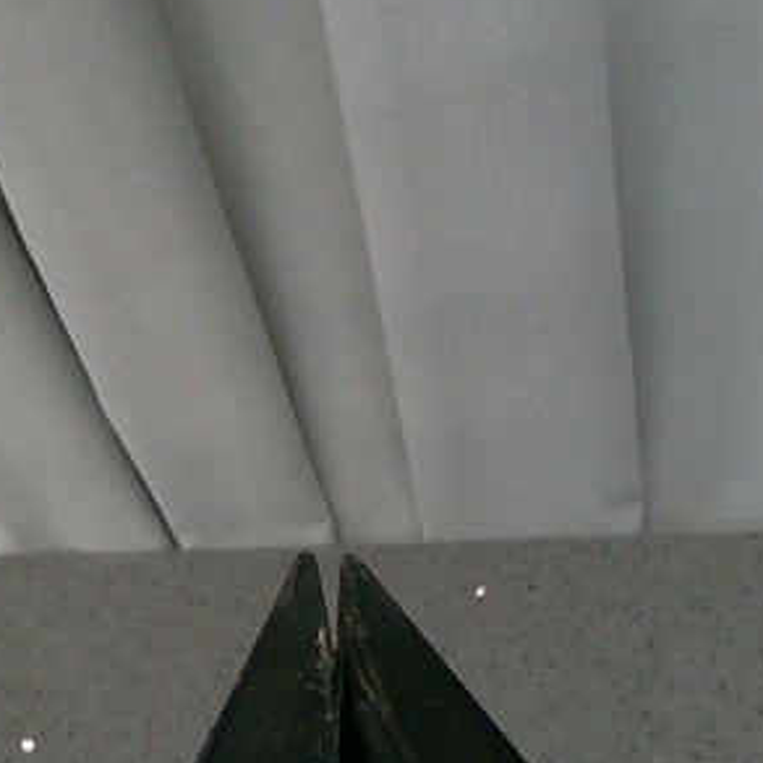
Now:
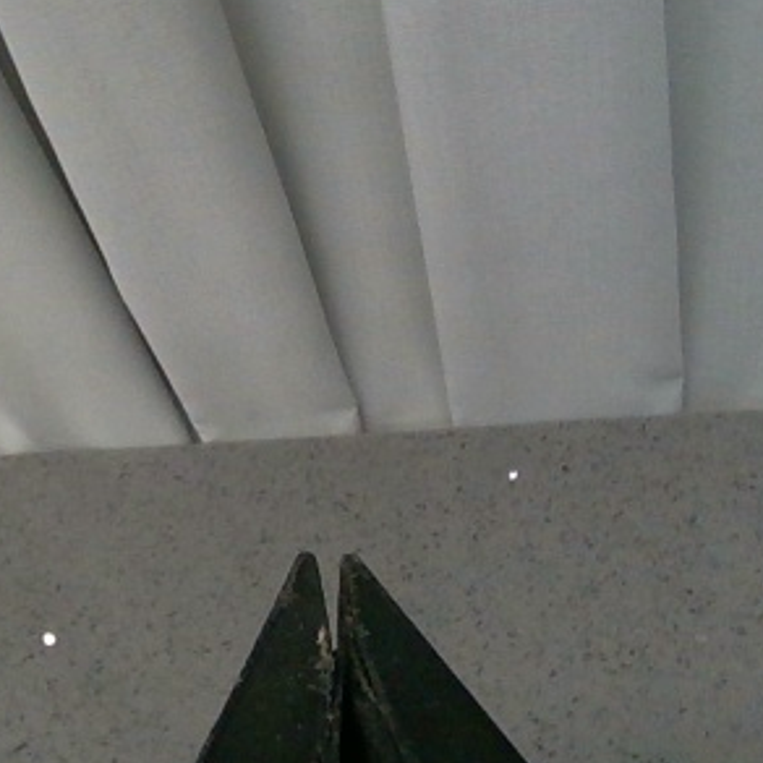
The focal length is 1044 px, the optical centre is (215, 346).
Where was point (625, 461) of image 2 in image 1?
[588, 580]
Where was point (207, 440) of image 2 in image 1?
[187, 547]
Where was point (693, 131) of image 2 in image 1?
[646, 275]
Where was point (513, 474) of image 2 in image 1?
[480, 590]
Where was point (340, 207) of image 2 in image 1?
[315, 334]
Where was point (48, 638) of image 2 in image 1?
[26, 744]
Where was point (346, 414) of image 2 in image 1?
[320, 525]
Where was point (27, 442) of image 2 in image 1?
[11, 544]
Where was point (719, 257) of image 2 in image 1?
[675, 388]
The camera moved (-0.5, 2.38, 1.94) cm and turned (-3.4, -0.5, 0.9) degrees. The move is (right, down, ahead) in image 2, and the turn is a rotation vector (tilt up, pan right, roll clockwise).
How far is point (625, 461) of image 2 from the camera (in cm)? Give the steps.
Match in image 1: (588, 580)
Lens distortion: small
With the camera's turn undone = (588, 580) rotated by (3.4, 0.5, -0.9) degrees = (597, 510)
Disparity in y = 510 − 461 = 49 px
Pixels from centre = 510 − 346 = 164 px
Depth = (focal length × move down − pixels from centre × move ahead) ÷ disparity = (1044 × 2.38 − 164 × 1.94) ÷ 49 = (2484.72 − 318.16) ÷ 49 = 2166.56 ÷ 49 = 44.2 cm
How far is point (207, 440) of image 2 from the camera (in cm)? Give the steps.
Match in image 1: (187, 547)
Lens distortion: small
With the camera's turn undone = (187, 547) rotated by (3.4, 0.5, -0.9) degrees = (199, 484)
Disparity in y = 484 − 440 = 44 px
Pixels from centre = 484 − 346 = 138 px
Depth = (focal length × move down − pixels from centre × move ahead) ÷ disparity = (1044 × 2.38 − 138 × 1.94) ÷ 44 = (2484.72 − 267.72) ÷ 44 = 2217 ÷ 44 = 50.4 cm
